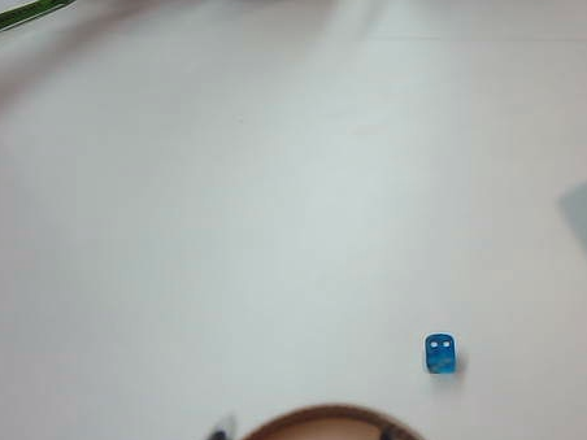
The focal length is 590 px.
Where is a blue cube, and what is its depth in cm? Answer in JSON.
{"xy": [440, 348], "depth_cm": 23.5}
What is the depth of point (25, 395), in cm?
25.4
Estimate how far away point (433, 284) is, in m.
0.278
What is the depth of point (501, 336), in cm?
25.1
